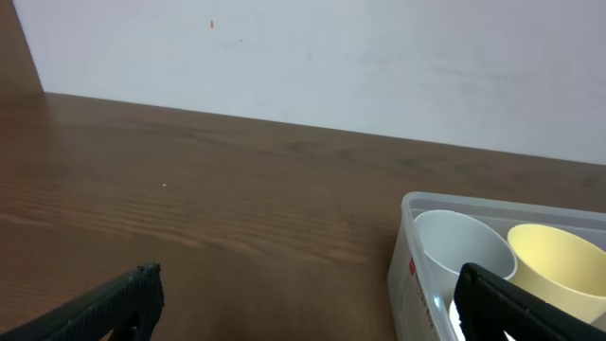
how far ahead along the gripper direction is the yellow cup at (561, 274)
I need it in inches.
4.7 in.

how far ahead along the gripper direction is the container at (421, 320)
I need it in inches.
2.4 in.

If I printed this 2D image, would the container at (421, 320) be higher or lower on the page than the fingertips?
The container at (421, 320) is lower in the 2D image.

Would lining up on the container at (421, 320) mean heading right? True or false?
True

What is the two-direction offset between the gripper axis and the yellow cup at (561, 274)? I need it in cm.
Move the gripper 21.3 cm right and 11.6 cm down.

